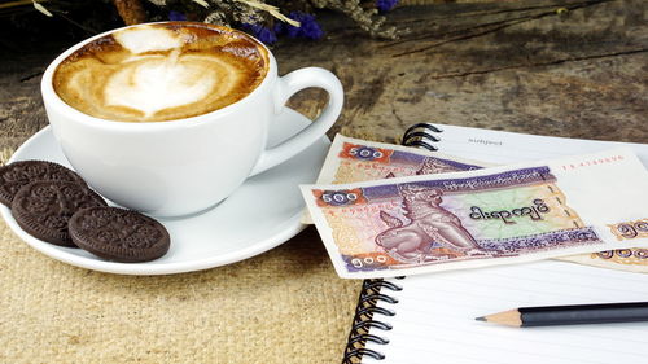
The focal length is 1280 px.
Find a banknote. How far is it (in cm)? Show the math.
Pixel: (382, 163)
Opposite edges: (322, 166), (493, 165)
Size in the image = √((493 - 322)² + (166 - 165)²) = 171 px
True size ≈ 8.4 cm
Depth = focal length · true size / size in the image = 1280 · 8.4 / 171 = 62.9 cm
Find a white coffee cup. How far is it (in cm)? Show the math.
Pixel: (184, 144)
Opposite edges: (68, 159), (335, 121)
Size in the image = √((335 - 68)² + (159 - 121)²) = 270 px
True size ≈ 12.0 cm
Depth = focal length · true size / size in the image = 1280 · 12.0 / 270 = 56.9 cm
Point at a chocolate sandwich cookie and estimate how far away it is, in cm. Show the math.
Pixel: (119, 235)
Opposite edges: (69, 224), (169, 244)
Size in the image = √((169 - 69)² + (244 - 224)²) = 102 px
True size ≈ 4.4 cm
Depth = focal length · true size / size in the image = 1280 · 4.4 / 102 = 55.2 cm
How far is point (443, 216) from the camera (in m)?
0.580
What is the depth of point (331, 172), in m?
0.617
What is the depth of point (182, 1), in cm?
75.6
